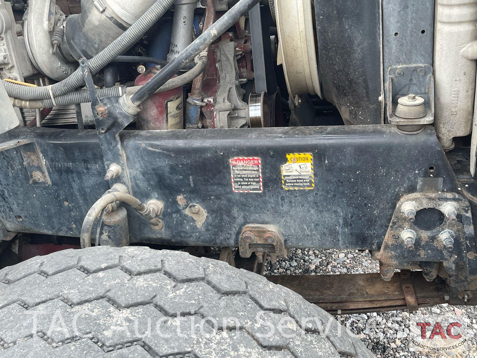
What is the length of the metal bracket located at (x=108, y=127) at its widest or tallest, whichever is longer (metres)? Round it. 0.4 meters
Looking at this photo, what's the depth of the red painted engine part located at (x=160, y=107) (metres)? Round it. 1.8 meters
What's the depth of the caution sticker located at (x=298, y=171) in this frame (metres)? Round it. 1.6 meters
Test: the caution sticker located at (x=298, y=171) width greater than 0.04 meters? Answer yes or no. Yes
Wider than 0.07 meters? I mean the red painted engine part located at (x=160, y=107). Answer yes or no. Yes
